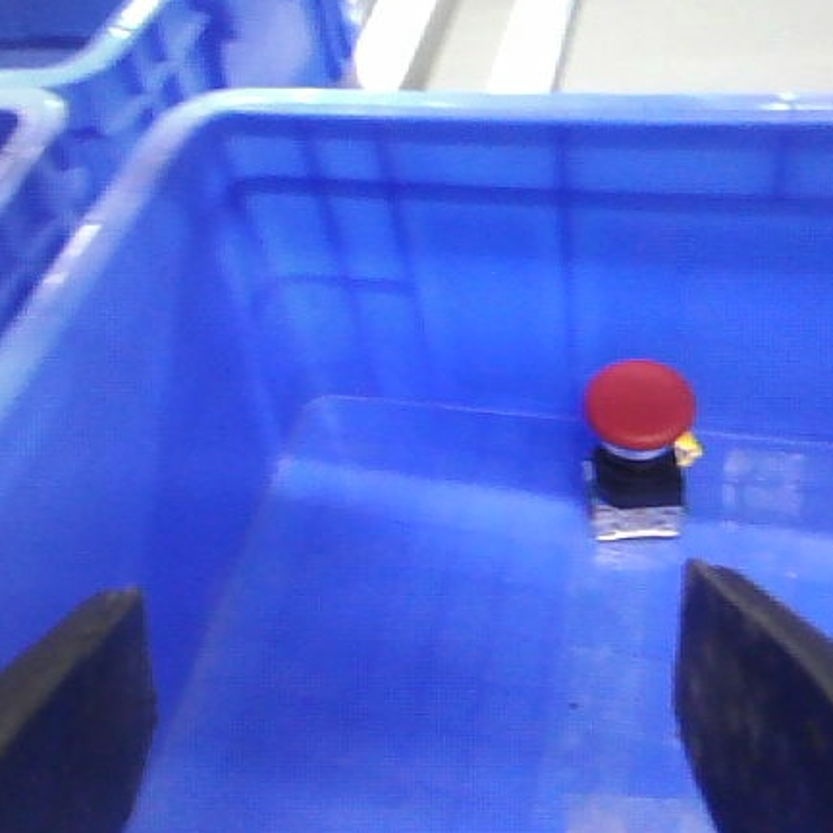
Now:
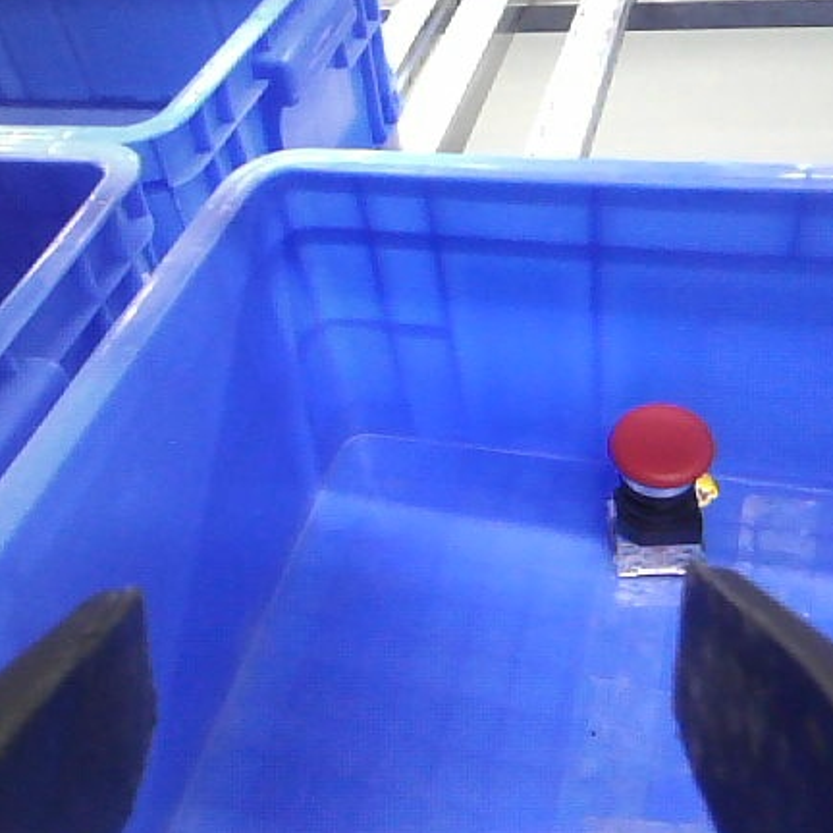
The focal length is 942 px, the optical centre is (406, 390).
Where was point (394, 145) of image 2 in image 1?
[350, 81]
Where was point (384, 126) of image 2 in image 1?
[340, 60]
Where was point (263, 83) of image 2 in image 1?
[202, 17]
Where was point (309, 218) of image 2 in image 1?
[251, 167]
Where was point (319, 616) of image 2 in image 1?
[284, 590]
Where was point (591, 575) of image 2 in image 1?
[568, 539]
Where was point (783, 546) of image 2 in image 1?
[769, 503]
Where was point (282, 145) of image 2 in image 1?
[225, 84]
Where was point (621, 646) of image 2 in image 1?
[601, 613]
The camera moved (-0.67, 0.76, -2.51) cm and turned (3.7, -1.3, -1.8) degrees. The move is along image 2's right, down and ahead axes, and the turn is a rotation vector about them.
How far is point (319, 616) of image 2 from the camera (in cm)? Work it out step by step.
Same point in image 1: (284, 590)
Lens distortion: small
Without the rotation = (284, 590) rotated by (-3.7, 1.3, 1.8) degrees = (297, 650)
Disparity in y = 650 - 616 = 34 px
Pixels from centre = 650 - 390 = 260 px
Depth = (focal length * move down - pixels from centre * move ahead) / disparity = (942 * 0.76 - 260 * (-2.51)) / 34 = (715.92 - (-652.6)) / 34 = 1368.52 / 34 = 40.3 cm
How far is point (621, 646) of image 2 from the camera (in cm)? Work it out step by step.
Same point in image 1: (601, 613)
Lens distortion: small
Without the rotation = (601, 613) rotated by (-3.7, 1.3, 1.8) degrees = (619, 686)
Disparity in y = 686 - 646 = 40 px
Pixels from centre = 686 - 390 = 296 px
Depth = (focal length * move down - pixels from centre * move ahead) / disparity = (942 * 0.76 - 296 * (-2.51)) / 40 = (715.92 - (-742.96)) / 40 = 1458.88 / 40 = 36.5 cm
